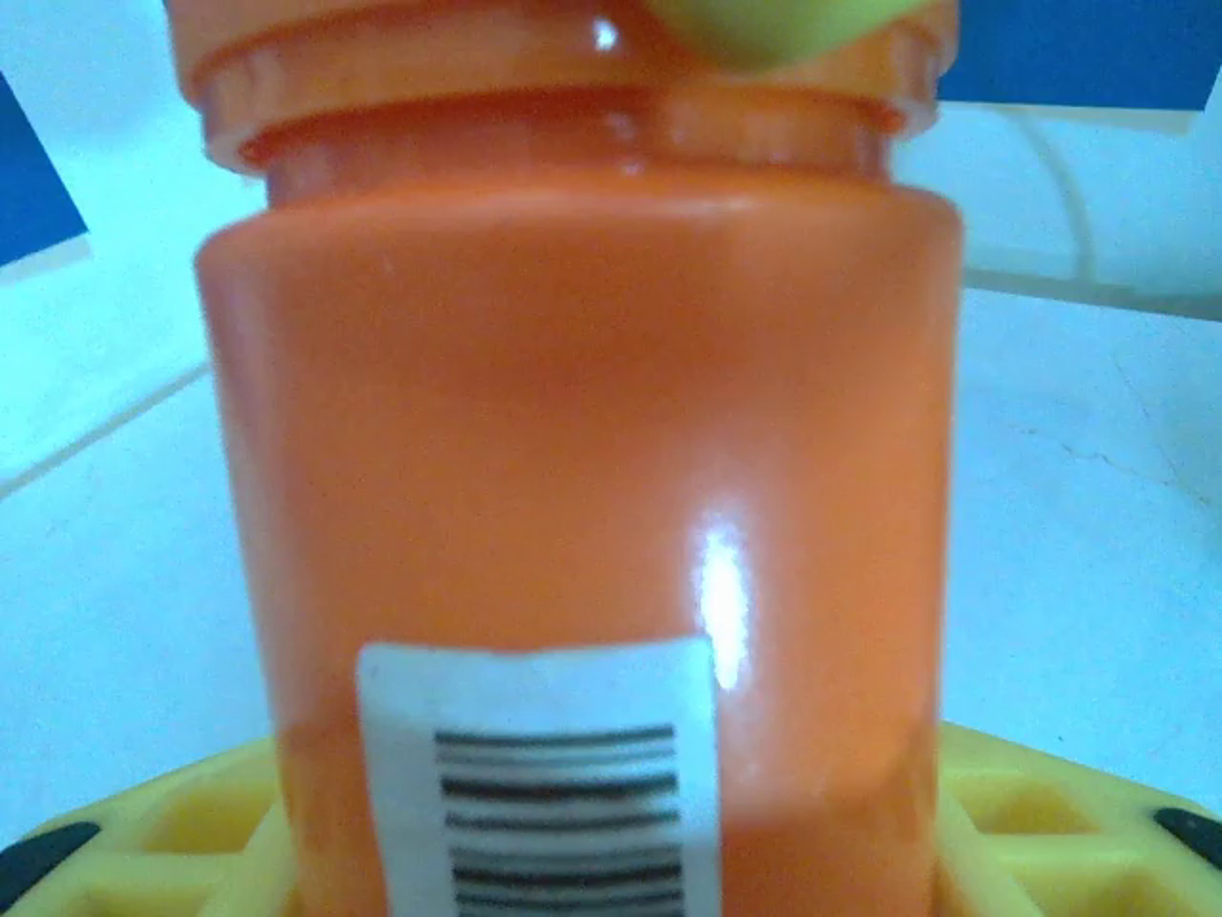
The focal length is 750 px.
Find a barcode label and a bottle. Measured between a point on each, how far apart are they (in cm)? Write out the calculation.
Barcode label: at (556, 774), depth ≈ 4.9 cm
Bottle: at (573, 440), depth ≈ 4.5 cm
Offset in the image plane ≈ 2.2 cm
Depth offset = 4.9 - 4.5 = 0.4 cm
Distance = √(offset in the image plane² + depth offset²) = √(2.2² + 0.4²) = 2.2 cm
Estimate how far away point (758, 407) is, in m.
0.05
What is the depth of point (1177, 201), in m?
0.55
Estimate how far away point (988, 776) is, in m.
0.07
